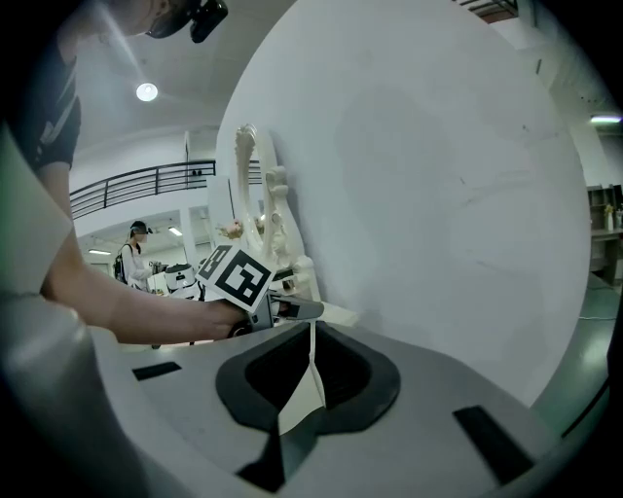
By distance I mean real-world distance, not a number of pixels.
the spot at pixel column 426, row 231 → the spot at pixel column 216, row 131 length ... 575 cm
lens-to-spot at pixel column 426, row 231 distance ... 19 cm
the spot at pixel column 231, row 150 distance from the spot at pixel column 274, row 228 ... 142 cm
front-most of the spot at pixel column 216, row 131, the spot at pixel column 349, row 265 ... The spot at pixel column 349, row 265
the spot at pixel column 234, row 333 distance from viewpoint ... 17 cm
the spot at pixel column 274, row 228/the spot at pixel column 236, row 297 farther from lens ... The spot at pixel column 274, row 228
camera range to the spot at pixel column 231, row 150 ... 125 cm
